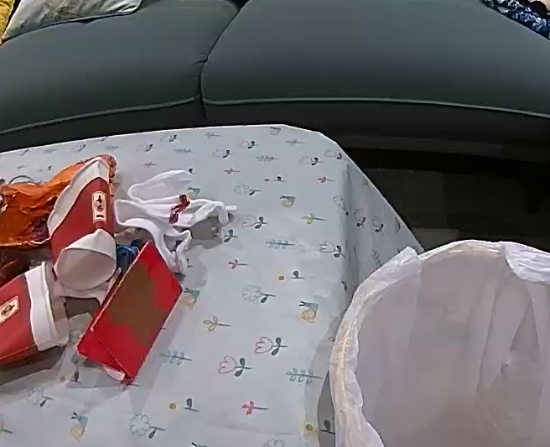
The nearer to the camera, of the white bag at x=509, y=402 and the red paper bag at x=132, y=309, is the red paper bag.
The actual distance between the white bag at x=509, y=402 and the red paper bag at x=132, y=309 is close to 0.363 m.
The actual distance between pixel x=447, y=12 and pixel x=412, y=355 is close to 0.857 m.
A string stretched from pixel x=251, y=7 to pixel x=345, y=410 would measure 1.058 m.
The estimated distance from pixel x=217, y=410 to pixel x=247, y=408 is 0.021 m.
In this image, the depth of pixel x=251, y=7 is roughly 1.146 m.
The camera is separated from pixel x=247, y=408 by 0.336 m.
